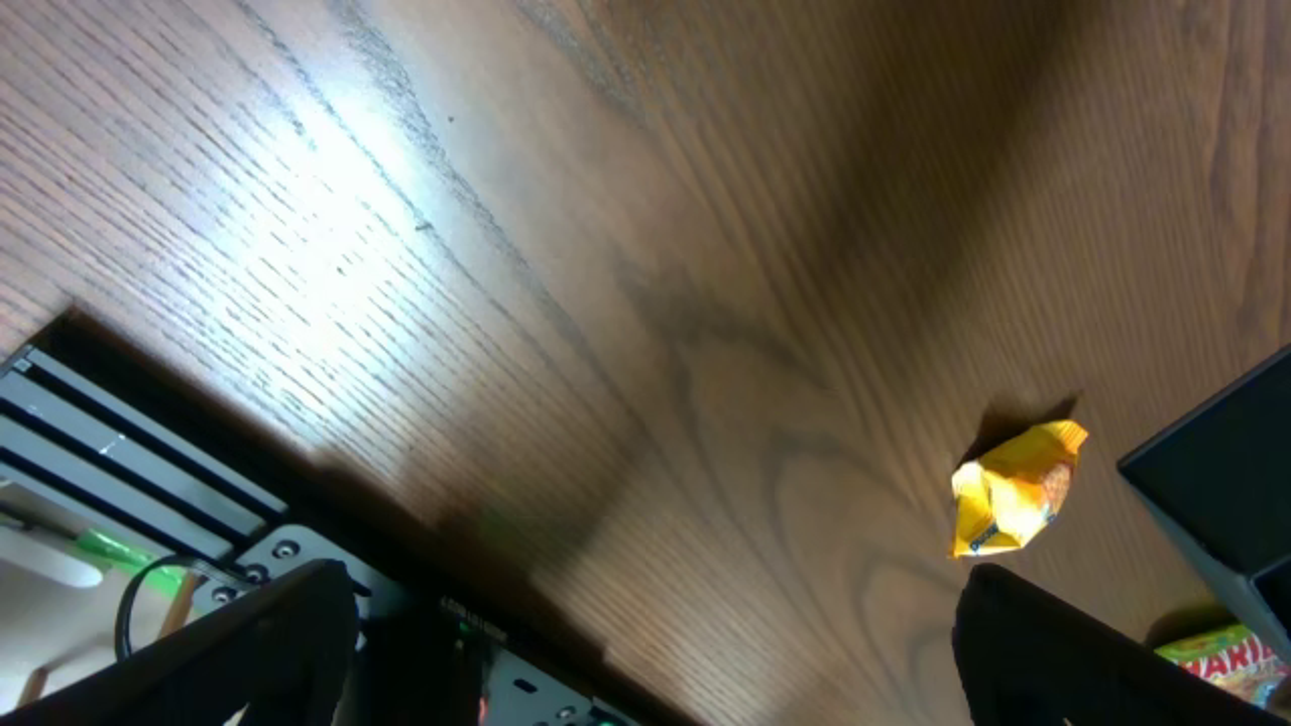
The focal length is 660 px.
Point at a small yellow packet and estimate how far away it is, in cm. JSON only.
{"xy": [1011, 485], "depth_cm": 32.5}
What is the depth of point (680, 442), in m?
0.31
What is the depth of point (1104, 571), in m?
0.42
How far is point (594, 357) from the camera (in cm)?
27.5
